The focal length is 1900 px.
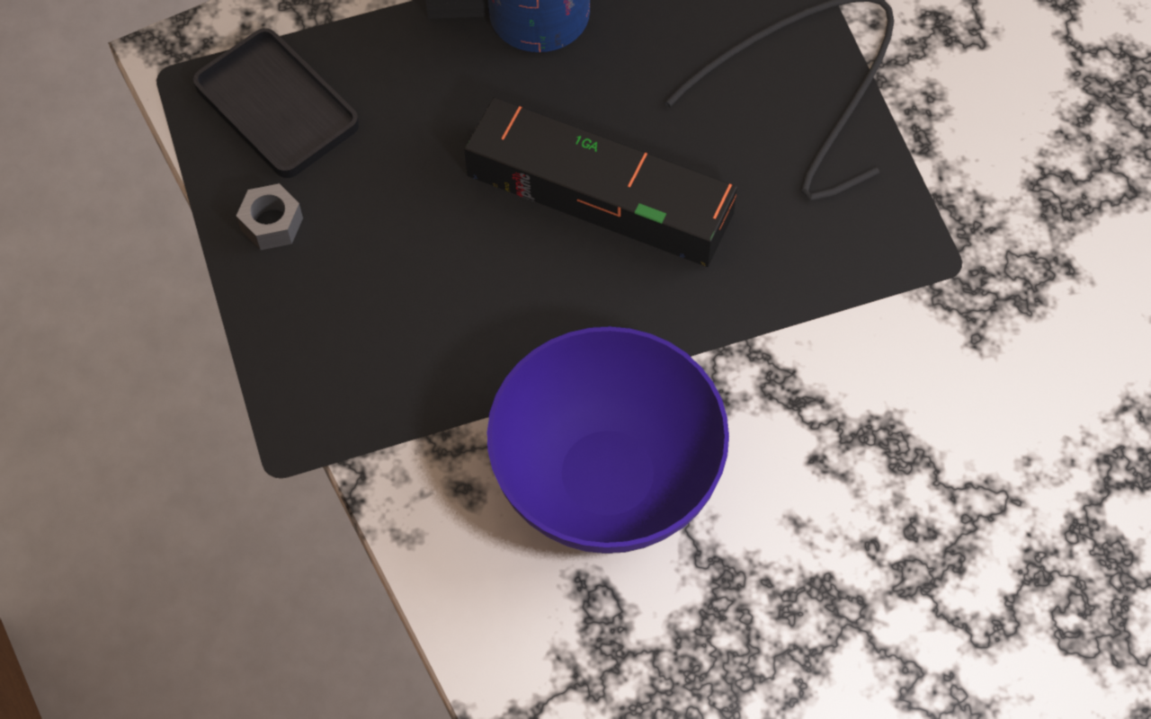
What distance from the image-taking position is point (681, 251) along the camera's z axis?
4.352ft

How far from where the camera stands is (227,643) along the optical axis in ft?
6.96

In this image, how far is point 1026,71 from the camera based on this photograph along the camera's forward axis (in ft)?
4.61

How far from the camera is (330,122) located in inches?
54.56

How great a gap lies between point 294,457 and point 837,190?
1.400 ft

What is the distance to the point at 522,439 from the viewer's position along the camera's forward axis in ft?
4.09

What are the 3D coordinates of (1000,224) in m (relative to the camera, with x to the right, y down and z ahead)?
(0.301, -0.096, 1.345)

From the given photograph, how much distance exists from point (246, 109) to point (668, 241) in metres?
0.33

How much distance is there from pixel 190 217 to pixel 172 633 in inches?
21.39

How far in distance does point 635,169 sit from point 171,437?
107.3 cm

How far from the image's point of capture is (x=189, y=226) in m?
2.37

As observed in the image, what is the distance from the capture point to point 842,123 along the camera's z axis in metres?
1.38

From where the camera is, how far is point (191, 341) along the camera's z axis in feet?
7.53

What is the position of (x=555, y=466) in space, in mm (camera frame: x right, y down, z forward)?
(-13, 71, 1258)

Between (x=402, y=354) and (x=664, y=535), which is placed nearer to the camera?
(x=664, y=535)

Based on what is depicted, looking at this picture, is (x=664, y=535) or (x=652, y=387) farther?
(x=652, y=387)

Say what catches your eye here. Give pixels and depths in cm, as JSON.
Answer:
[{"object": "bowl", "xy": [608, 439], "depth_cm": 126.8}]

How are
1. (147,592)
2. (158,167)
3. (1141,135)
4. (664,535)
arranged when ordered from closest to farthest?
(664,535) < (1141,135) < (147,592) < (158,167)
